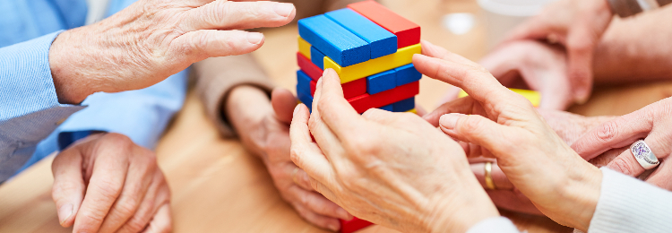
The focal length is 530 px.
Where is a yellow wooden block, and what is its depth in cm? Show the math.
Location: (374, 64)
Edge pixels: (325, 69), (421, 52)
Span in the image = √((421 - 325)² + (69 - 52)²) = 97 px
Real span ≈ 6.6 cm
Distance = focal length · real span / span in the image = 530 · 6.6 / 97 = 36.1 cm
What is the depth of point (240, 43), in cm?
34.1
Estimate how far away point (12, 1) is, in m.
0.46
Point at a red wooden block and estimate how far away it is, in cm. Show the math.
Location: (384, 97)
Edge pixels: (352, 106), (419, 88)
Span in the image = √((419 - 352)² + (106 - 88)²) = 69 px
Real span ≈ 4.9 cm
Distance = focal length · real span / span in the image = 530 · 4.9 / 69 = 37.6 cm
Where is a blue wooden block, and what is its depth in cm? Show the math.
Location: (366, 31)
Edge pixels: (333, 11), (396, 51)
Span in the image = √((396 - 333)² + (51 - 11)²) = 75 px
Real span ≈ 5.1 cm
Distance = focal length · real span / span in the image = 530 · 5.1 / 75 = 36.0 cm
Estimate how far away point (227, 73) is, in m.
0.52
